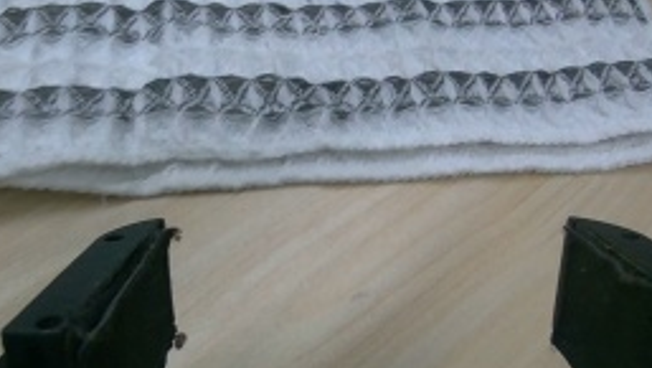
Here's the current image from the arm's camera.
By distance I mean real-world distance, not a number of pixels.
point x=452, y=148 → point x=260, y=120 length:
6cm.
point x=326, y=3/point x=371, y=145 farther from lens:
Point x=326, y=3.
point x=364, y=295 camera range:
13cm.
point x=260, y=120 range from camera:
15cm.
